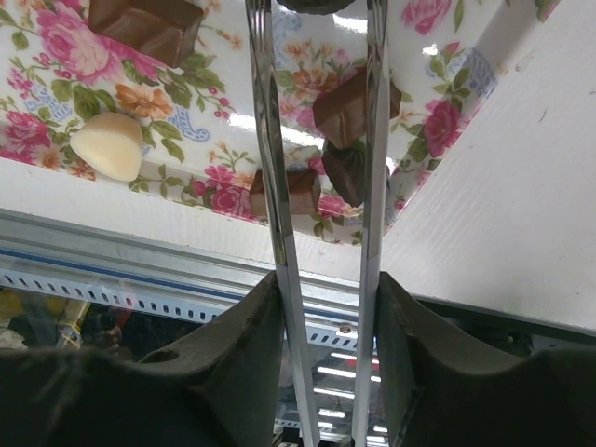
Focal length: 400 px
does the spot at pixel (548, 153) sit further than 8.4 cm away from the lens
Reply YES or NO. YES
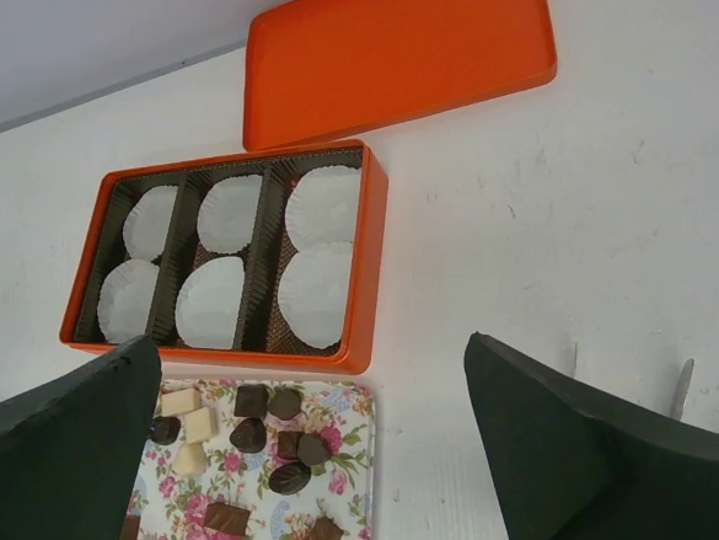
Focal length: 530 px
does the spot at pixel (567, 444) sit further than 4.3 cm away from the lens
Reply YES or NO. YES
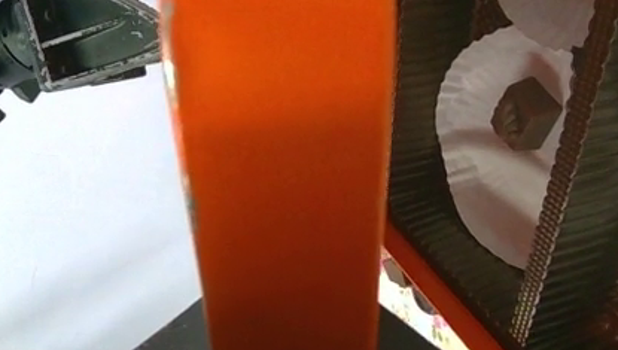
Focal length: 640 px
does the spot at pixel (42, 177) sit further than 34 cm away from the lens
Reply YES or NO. YES
